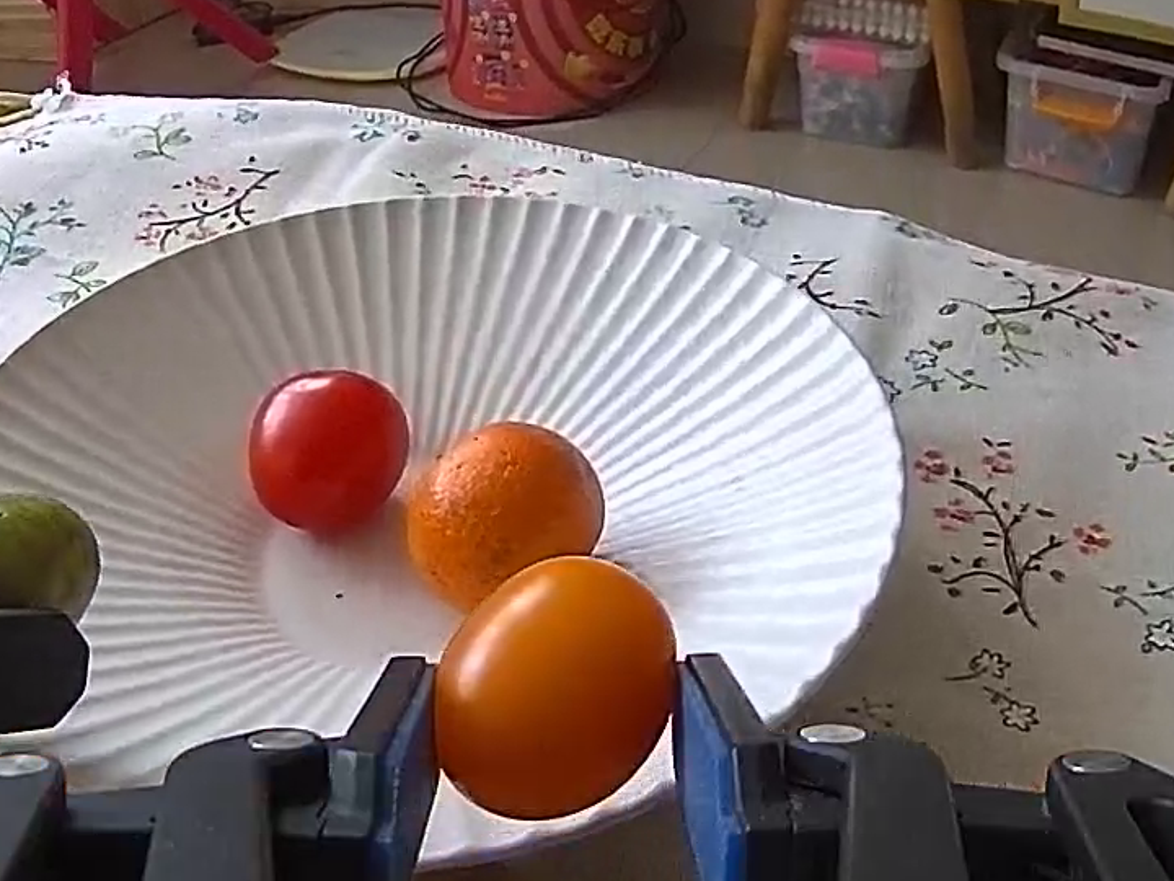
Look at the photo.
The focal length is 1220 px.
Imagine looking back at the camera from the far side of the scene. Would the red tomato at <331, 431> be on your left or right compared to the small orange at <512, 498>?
Right
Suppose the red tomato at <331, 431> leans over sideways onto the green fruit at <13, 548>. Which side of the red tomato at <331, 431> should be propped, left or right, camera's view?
Left
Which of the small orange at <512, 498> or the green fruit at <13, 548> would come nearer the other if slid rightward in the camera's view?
The green fruit
